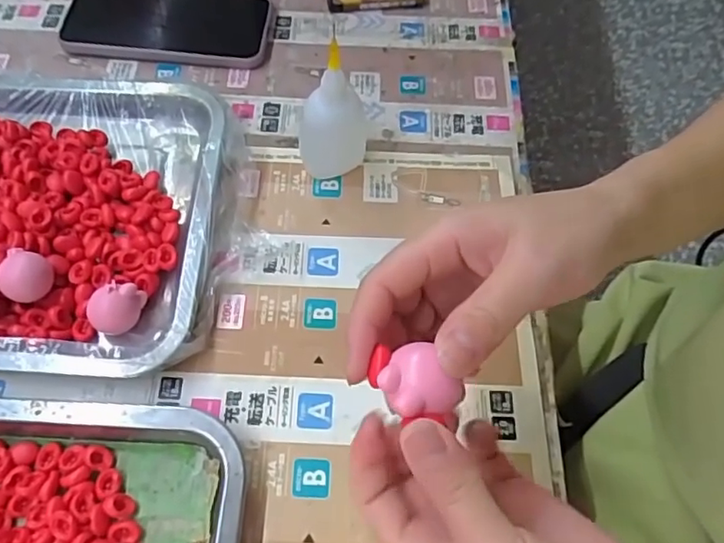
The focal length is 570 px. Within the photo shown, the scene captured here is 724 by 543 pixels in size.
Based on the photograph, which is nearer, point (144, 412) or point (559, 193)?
point (559, 193)

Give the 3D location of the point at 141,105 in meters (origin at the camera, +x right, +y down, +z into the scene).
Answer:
(-0.155, -0.117, 0.393)

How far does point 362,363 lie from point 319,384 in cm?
12.7

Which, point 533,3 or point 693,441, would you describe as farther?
point 533,3

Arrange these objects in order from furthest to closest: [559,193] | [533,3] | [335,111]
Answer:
[533,3]
[335,111]
[559,193]

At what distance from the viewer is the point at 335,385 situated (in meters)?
0.334

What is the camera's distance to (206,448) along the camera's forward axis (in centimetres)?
30.3

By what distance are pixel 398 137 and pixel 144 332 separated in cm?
22.1

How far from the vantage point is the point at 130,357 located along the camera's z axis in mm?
313

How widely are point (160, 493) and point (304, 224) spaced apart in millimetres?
182

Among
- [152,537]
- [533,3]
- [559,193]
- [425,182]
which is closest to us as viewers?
[559,193]

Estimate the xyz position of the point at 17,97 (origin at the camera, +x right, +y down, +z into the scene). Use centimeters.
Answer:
(-24.9, -12.5, 39.7)

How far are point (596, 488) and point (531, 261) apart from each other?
0.212 meters

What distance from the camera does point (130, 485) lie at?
30.2cm

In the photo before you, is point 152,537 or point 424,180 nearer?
point 152,537

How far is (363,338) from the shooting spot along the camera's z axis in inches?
8.42

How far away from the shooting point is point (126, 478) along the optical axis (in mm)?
302

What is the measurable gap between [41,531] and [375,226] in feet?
0.845

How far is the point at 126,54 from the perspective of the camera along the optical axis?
435mm

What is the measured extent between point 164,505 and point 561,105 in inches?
54.70

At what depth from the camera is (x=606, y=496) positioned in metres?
0.351

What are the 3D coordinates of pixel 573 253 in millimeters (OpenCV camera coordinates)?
(77, -7, 216)

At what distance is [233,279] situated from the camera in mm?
359
